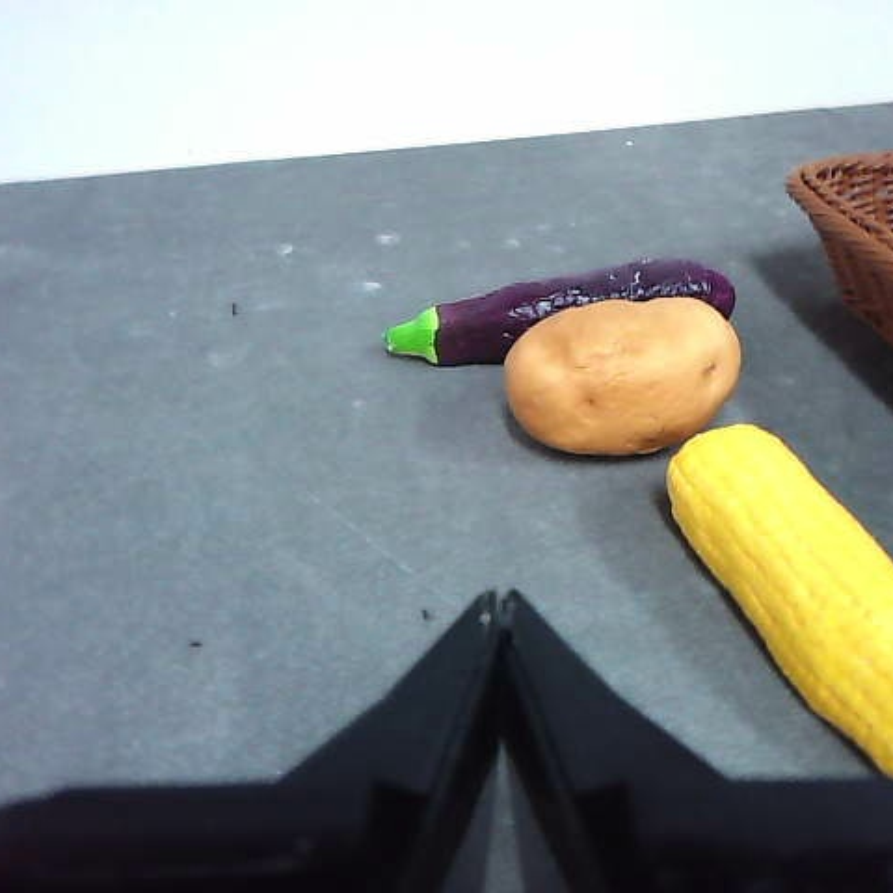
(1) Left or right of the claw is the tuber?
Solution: Right.
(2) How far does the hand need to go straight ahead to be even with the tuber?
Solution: About 18.6 cm.
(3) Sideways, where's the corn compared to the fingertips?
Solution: Right: 8.9 cm.
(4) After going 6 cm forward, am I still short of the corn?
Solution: Yes.
